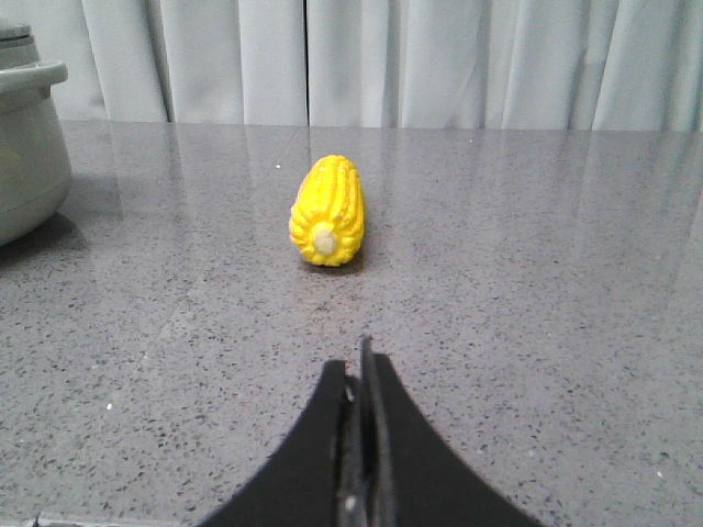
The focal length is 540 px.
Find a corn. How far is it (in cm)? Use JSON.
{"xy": [325, 225], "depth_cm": 33.4}
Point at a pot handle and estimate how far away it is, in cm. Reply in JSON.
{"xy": [37, 74], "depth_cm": 32.3}
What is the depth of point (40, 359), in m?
0.270
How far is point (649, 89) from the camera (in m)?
0.717
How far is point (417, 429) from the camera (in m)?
0.083
